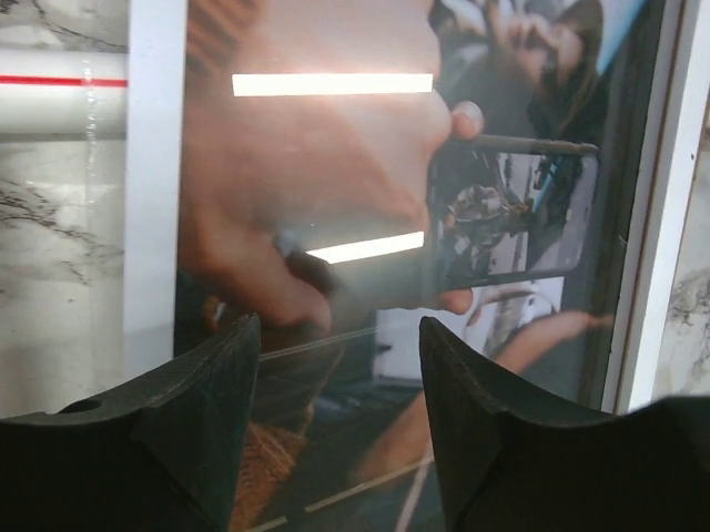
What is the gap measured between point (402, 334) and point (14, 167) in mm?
162

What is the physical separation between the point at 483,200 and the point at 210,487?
16.2cm

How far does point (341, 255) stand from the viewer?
0.586ft

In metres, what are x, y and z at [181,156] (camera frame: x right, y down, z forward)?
(-0.060, -0.039, 0.146)

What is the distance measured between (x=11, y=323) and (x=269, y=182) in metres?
0.105

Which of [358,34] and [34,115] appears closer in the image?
[34,115]

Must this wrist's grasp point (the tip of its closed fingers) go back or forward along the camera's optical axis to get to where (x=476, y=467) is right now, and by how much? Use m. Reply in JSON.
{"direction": "back", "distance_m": 0.072}

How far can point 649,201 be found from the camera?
0.238 m

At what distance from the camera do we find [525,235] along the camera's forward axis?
219 mm

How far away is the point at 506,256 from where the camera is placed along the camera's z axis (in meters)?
0.217

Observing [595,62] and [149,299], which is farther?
[595,62]

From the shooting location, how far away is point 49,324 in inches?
6.26

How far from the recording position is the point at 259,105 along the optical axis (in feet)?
0.501

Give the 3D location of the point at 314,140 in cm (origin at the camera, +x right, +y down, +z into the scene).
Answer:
(-1.7, -4.9, 16.4)

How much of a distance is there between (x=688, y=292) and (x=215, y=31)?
35.7 cm

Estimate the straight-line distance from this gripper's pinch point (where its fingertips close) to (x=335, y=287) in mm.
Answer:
34

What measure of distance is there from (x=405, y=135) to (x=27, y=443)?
16.2cm

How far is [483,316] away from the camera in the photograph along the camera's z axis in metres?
0.219

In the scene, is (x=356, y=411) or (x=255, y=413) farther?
(x=356, y=411)

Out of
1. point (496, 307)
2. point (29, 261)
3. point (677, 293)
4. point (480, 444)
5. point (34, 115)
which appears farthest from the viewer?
point (677, 293)

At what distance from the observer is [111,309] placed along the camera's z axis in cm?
16.7

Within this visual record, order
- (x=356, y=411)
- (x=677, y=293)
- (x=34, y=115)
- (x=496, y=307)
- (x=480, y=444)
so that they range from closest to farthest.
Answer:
(x=480, y=444) → (x=34, y=115) → (x=356, y=411) → (x=496, y=307) → (x=677, y=293)

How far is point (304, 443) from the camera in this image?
190mm

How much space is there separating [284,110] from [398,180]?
0.054 m

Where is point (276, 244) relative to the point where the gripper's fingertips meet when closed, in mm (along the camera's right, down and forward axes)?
(-25, -29, 17)

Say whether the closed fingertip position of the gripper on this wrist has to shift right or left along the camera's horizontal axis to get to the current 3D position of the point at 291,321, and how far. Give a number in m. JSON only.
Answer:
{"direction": "left", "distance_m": 0.021}

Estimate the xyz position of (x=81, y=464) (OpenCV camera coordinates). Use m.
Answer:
(-0.035, 0.024, 0.054)
